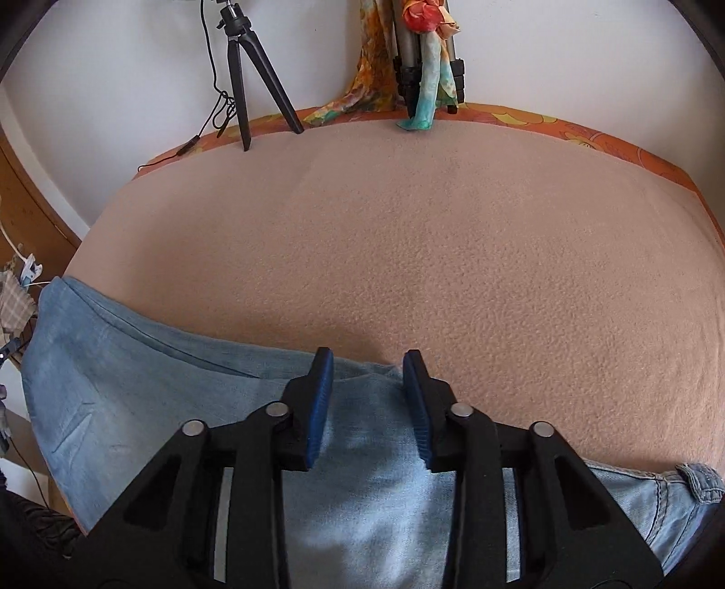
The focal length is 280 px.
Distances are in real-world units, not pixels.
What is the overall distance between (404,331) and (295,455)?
96 mm

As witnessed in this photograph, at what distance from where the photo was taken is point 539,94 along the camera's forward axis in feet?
0.812

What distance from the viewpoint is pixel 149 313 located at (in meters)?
0.190

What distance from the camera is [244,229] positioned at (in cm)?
21.8

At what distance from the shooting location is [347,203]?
0.210m

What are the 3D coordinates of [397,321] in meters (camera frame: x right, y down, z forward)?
(0.018, 0.019, 0.150)

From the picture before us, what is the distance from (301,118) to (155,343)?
1.101 feet

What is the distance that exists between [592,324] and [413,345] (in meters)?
0.111

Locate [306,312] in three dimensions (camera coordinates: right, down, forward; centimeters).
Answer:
(-3.4, 1.5, 16.3)

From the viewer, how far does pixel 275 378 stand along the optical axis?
14.0 cm

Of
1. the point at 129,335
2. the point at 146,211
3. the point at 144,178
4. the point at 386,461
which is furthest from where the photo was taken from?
the point at 144,178

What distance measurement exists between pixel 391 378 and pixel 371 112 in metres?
0.315

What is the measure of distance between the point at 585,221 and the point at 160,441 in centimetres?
34.0

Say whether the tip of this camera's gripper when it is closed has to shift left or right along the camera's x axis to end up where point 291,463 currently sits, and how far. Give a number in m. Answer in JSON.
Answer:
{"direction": "left", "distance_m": 0.020}

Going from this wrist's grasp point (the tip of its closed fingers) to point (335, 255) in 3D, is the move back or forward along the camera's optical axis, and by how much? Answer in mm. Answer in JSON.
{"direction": "forward", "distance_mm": 54}

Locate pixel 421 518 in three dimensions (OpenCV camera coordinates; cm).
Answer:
(2.4, 9.7, 8.6)

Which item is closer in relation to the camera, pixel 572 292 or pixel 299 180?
pixel 572 292

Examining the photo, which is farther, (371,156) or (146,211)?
(146,211)

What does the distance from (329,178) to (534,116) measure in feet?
0.943

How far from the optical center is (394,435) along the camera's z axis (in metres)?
0.106

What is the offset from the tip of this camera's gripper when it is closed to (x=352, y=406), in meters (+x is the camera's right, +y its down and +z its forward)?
(-0.006, 0.016, -0.012)

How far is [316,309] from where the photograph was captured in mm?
163

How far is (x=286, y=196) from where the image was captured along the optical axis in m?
0.231

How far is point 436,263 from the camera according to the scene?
166mm

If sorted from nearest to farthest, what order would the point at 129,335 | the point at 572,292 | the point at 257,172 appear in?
the point at 572,292 < the point at 129,335 < the point at 257,172

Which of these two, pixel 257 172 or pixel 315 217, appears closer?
pixel 315 217

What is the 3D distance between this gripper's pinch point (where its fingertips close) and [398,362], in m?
0.018
